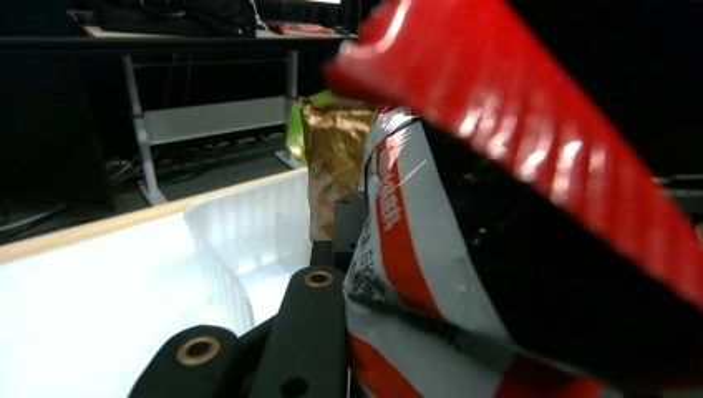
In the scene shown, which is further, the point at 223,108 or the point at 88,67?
the point at 223,108

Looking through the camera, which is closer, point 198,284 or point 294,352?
point 294,352

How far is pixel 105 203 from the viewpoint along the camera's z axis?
1350mm

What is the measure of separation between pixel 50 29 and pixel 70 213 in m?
0.764

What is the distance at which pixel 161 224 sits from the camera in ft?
1.378

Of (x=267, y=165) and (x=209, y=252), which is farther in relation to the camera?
(x=267, y=165)

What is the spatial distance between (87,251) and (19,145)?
1.269 metres

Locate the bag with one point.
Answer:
[516,249]

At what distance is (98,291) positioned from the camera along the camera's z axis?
32.9 centimetres

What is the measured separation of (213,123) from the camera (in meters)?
1.706

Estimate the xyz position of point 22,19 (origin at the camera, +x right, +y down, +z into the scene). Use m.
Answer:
(-0.958, -0.525, 1.044)

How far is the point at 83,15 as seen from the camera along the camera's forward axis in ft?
3.792

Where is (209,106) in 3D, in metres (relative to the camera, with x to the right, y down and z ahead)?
(-0.660, -0.430, 1.670)

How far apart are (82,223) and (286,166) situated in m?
0.970

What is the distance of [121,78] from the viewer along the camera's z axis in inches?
56.46

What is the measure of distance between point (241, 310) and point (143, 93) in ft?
5.231

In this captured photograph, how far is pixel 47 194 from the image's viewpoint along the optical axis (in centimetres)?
135.3

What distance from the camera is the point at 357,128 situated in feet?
0.933
